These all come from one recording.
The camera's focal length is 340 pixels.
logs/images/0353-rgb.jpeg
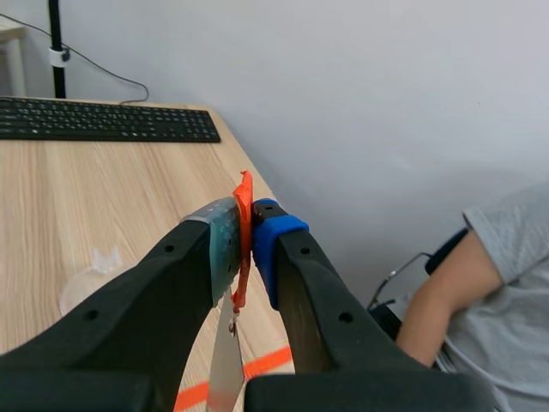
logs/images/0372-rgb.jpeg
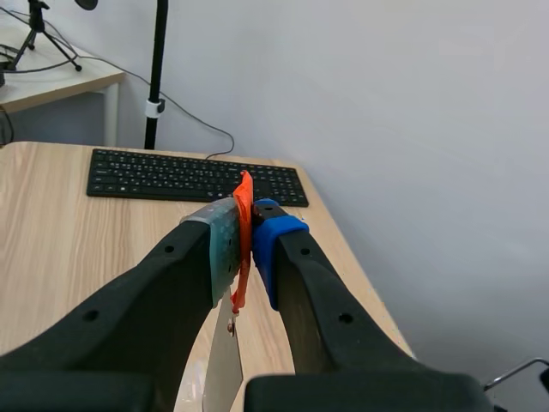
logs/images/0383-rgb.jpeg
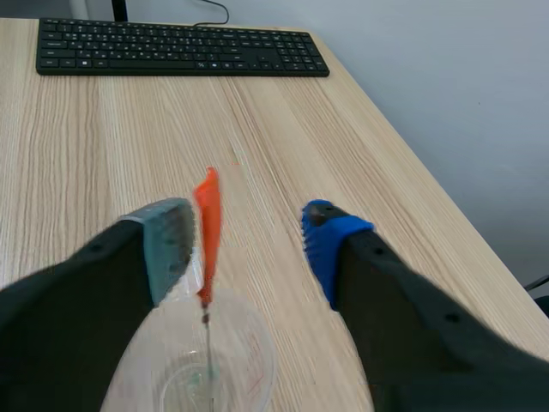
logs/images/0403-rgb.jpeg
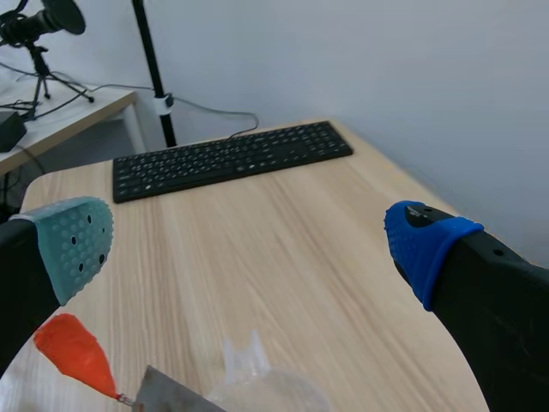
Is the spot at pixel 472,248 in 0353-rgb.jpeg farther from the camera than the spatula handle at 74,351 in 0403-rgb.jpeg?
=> Yes.
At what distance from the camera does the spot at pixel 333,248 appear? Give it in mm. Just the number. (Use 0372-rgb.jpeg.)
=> 640
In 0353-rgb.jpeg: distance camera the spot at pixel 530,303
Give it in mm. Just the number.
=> 589
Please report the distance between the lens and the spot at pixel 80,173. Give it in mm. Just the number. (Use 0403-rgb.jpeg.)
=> 579
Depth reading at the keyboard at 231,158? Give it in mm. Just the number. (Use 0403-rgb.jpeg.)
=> 581
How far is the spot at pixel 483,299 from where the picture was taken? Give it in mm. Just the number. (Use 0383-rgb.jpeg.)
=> 344
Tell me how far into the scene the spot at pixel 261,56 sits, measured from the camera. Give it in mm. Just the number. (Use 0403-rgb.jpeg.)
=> 703
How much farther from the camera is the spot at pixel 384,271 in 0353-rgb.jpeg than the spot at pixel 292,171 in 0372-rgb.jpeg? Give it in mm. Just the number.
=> 329
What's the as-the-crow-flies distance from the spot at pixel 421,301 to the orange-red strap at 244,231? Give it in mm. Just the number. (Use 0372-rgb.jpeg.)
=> 888
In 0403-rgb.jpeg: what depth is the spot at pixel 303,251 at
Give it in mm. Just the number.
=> 428
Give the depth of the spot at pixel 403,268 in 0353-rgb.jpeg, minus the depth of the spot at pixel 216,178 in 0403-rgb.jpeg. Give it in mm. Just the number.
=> 368
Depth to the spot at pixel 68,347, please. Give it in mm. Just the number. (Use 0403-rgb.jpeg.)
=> 155
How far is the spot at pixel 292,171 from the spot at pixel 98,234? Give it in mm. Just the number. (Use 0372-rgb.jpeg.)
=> 413
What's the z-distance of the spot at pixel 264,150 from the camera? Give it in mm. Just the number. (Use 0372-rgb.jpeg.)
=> 841
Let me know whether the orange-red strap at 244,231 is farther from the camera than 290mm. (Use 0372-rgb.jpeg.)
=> No.
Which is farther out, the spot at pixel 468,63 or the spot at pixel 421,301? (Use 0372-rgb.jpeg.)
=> spot at pixel 421,301
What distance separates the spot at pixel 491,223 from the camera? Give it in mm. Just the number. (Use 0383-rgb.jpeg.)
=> 781
